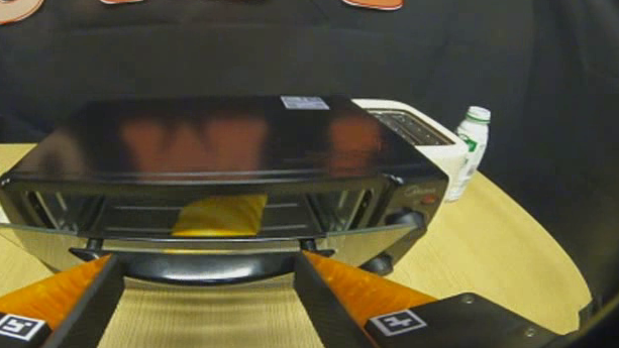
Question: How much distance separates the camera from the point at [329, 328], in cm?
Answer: 11.1 cm.

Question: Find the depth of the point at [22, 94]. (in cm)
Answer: 66.7 cm.

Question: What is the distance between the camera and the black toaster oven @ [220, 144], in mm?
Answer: 278 mm.

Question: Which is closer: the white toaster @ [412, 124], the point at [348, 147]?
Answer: The point at [348, 147].

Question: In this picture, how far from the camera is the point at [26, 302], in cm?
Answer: 7.5 cm.

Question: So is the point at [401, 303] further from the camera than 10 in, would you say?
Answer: Nope.

